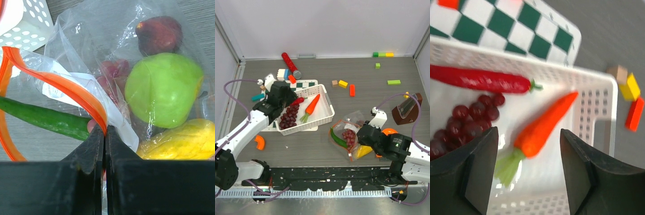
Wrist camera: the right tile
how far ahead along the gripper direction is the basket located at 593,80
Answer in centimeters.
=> 14.5 cm
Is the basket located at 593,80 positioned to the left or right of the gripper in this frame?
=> right
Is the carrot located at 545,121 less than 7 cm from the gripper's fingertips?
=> no
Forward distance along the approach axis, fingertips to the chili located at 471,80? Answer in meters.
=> 0.109 m
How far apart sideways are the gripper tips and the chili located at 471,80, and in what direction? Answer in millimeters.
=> left 75 mm
